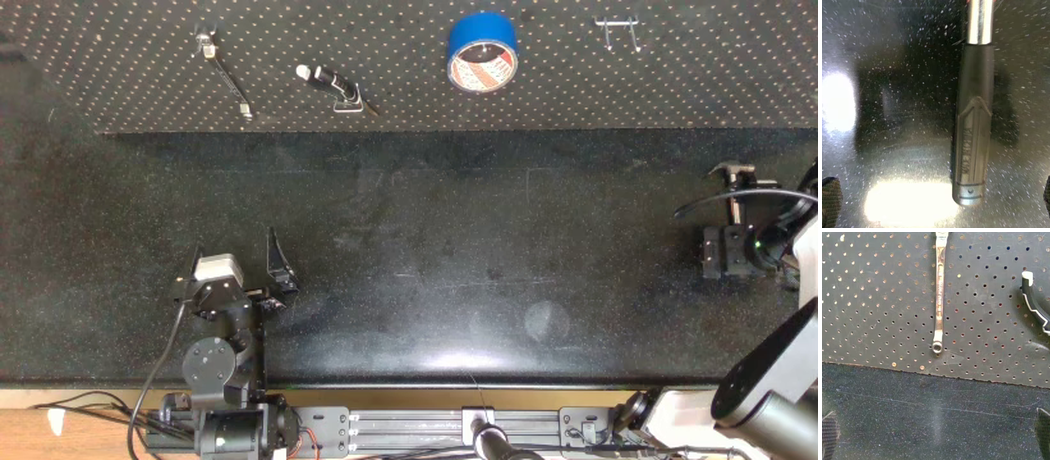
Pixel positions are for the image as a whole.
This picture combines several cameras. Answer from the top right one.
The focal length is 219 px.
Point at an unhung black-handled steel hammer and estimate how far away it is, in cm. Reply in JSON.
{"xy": [972, 124], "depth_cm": 9.7}
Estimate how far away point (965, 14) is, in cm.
9.0
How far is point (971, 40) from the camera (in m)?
0.09
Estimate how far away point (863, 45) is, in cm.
9.2
